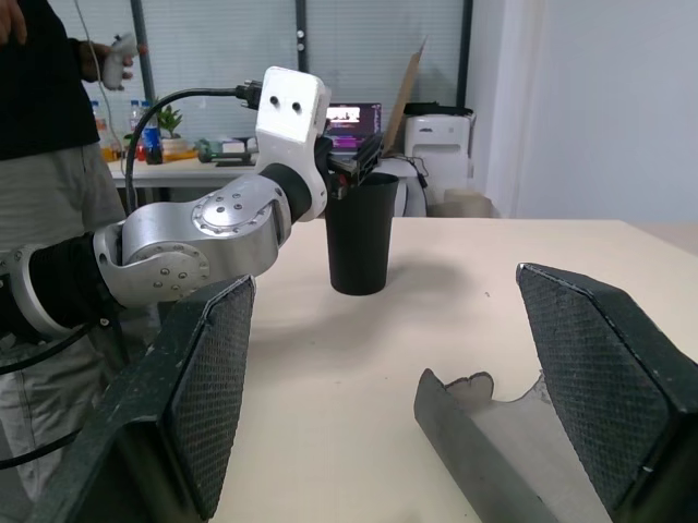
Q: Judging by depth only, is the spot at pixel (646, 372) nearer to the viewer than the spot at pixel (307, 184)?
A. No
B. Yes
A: B
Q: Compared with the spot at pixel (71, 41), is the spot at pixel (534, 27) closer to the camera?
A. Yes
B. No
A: B
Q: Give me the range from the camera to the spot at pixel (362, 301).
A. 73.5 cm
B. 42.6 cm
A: B
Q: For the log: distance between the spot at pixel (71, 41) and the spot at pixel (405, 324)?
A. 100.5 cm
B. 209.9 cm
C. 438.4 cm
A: A
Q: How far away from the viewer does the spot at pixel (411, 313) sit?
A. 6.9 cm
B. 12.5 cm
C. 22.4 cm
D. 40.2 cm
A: D
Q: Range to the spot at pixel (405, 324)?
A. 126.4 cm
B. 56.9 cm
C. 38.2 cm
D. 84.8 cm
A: C
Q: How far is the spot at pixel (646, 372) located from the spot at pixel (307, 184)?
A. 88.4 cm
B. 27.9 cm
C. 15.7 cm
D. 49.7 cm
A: B
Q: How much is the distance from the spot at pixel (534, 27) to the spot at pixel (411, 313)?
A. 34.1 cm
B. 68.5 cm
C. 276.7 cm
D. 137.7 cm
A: D
